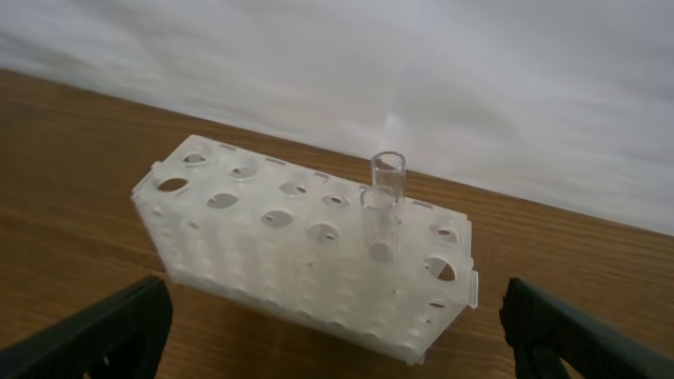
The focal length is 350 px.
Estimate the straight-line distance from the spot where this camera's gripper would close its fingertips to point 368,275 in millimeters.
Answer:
83

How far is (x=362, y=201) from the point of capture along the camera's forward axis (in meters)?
0.185

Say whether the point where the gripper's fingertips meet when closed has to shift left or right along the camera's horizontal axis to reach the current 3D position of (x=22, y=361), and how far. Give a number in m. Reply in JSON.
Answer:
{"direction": "left", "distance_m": 0.051}

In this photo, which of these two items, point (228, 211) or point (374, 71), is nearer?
point (228, 211)

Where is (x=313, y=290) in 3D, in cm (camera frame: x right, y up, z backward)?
(-1.3, -5.8, -20.5)

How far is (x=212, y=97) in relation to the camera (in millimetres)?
360

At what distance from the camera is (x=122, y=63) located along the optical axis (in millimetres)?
360

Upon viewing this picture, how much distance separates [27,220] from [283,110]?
0.755ft

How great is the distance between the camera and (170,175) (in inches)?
7.64

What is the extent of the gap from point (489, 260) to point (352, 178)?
0.468 ft

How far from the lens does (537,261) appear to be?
0.298 meters

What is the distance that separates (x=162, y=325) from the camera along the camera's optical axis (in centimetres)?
9.6

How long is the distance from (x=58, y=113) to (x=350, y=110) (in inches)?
12.24

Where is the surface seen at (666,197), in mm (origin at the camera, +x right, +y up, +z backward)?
(302, -4, -313)

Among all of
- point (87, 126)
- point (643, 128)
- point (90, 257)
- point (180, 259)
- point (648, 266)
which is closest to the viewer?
point (180, 259)

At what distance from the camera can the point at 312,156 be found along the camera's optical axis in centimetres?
35.6

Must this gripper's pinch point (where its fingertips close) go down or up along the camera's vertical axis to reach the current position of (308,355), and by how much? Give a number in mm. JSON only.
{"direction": "down", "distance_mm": 75}

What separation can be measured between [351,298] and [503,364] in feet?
0.405

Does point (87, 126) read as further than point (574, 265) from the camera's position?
Yes

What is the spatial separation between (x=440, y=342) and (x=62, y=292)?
10.29 inches

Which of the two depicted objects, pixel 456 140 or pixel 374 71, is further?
pixel 456 140

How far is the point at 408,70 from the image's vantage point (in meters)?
0.289

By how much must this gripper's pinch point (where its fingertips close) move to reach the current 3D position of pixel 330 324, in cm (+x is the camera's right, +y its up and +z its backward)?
(-0.4, -5.6, -12.7)

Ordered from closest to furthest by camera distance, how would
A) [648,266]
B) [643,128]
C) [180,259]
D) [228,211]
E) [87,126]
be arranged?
[228,211] → [180,259] → [643,128] → [648,266] → [87,126]

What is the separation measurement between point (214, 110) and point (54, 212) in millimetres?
171

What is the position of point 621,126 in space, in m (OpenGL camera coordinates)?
(0.234, 0.054, -0.280)

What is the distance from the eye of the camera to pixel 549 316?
7.9 cm
